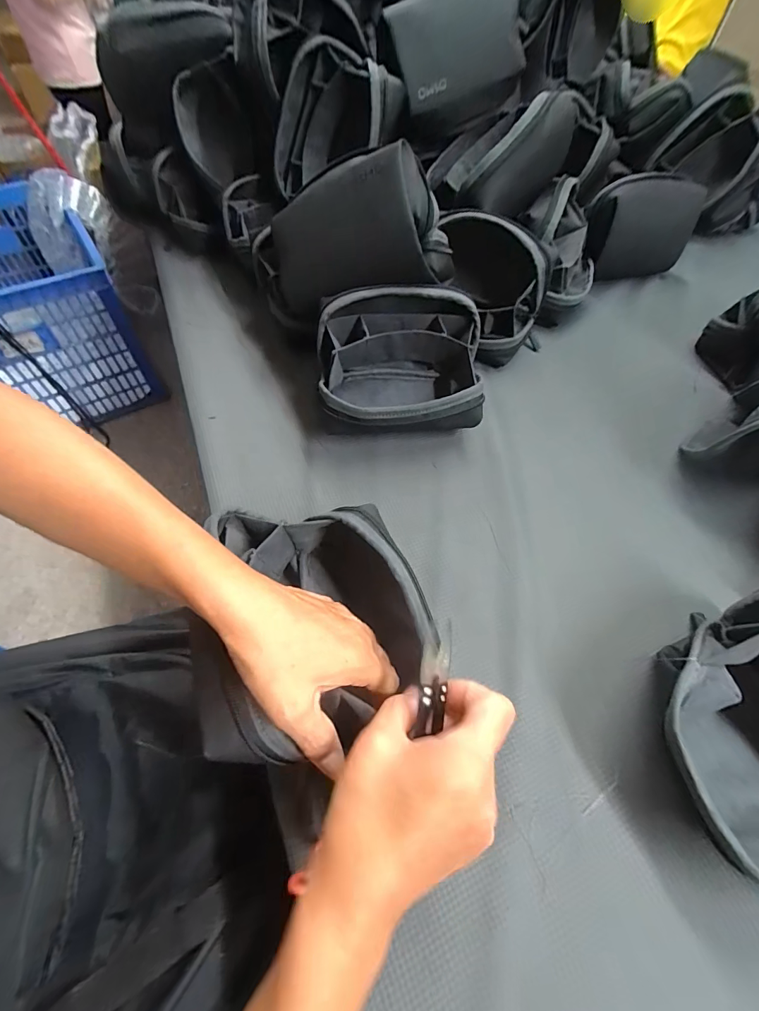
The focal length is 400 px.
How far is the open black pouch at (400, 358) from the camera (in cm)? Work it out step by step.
Edge pixels: (317, 354), (476, 354)
Physical span: about 16.3 cm
Apparent span = 476 - 317 = 159 px
Depth = focal length * physical span / apparent span = 400 * 16.3 / 159 = 41.0 cm
